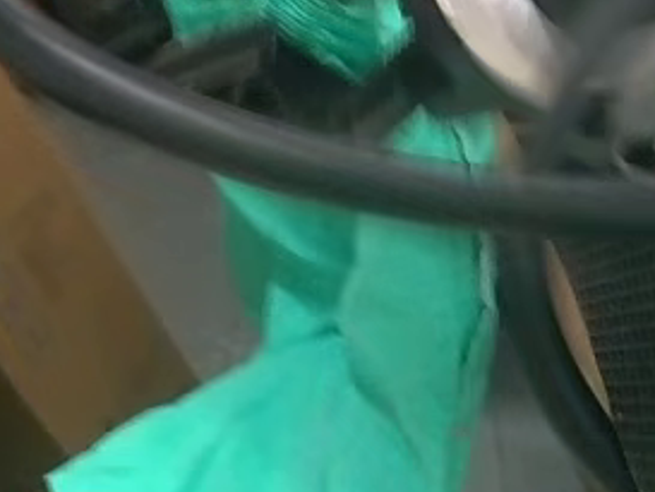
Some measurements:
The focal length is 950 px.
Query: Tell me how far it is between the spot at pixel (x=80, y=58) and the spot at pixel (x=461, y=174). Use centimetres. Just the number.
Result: 4.0
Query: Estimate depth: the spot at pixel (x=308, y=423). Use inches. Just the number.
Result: 16.6
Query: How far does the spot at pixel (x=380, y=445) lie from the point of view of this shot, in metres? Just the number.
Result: 0.384
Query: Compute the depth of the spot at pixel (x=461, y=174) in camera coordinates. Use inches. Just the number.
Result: 3.7
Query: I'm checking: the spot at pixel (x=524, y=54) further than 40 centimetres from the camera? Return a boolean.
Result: false
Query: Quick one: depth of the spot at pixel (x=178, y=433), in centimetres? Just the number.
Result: 44.8
